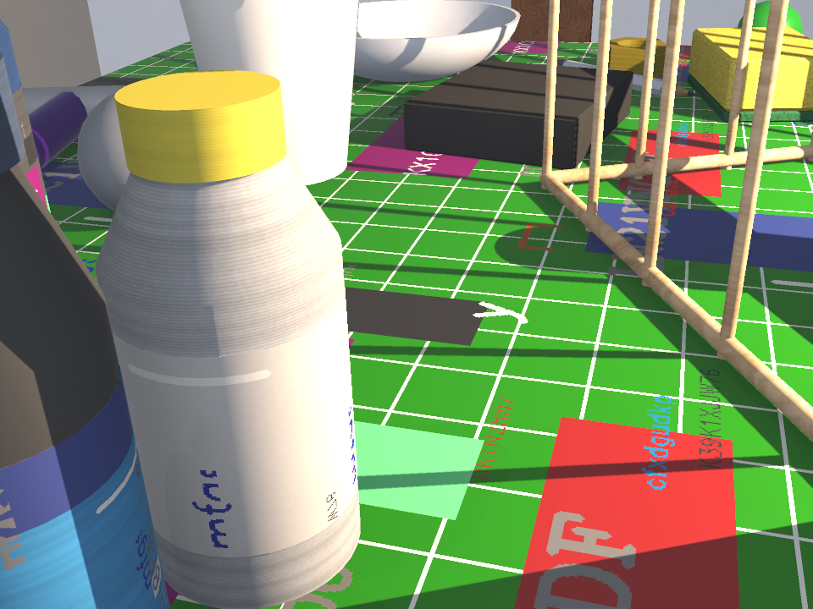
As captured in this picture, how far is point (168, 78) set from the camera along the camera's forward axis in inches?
6.79

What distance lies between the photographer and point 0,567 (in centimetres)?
12.5

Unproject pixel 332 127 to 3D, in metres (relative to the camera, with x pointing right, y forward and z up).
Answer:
(-0.035, 0.424, 0.084)

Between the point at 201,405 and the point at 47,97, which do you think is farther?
the point at 47,97

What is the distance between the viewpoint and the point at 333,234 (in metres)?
0.178

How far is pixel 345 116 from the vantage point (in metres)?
0.431

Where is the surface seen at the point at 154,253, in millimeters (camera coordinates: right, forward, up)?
(-45, 159, 9)

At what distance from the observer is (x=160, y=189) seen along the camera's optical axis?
15.9 centimetres

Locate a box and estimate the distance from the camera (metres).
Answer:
(513, 113), 0.440 metres

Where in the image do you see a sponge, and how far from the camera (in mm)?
[721, 69], 507 mm

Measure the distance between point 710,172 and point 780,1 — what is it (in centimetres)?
20.9

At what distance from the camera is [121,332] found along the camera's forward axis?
16.8 cm

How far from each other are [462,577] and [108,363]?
101 mm

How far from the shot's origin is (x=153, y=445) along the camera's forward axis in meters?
0.177

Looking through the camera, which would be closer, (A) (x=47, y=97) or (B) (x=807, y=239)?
(B) (x=807, y=239)

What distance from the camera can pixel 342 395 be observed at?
0.186m

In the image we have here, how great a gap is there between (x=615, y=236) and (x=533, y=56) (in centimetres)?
36.5

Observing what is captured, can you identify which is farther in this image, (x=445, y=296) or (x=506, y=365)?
(x=445, y=296)

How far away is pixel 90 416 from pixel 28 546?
0.020 metres
